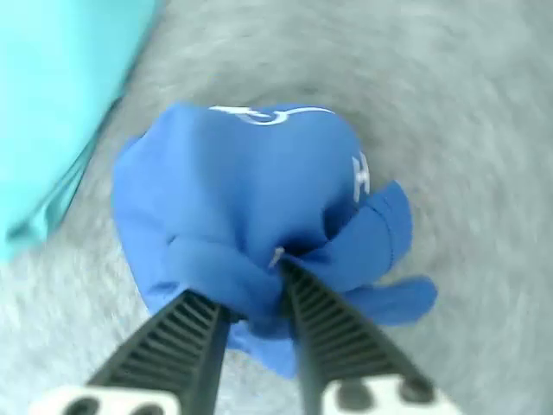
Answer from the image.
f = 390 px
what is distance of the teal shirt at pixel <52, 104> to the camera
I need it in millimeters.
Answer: 255 millimeters
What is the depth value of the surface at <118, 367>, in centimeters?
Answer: 8.2 centimeters
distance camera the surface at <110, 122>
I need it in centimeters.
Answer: 29.3 centimeters
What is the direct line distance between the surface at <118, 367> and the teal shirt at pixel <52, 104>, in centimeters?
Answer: 23.0 centimeters
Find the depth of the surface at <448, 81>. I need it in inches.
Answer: 10.1 inches
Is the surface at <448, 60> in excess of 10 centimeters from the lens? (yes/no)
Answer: Yes
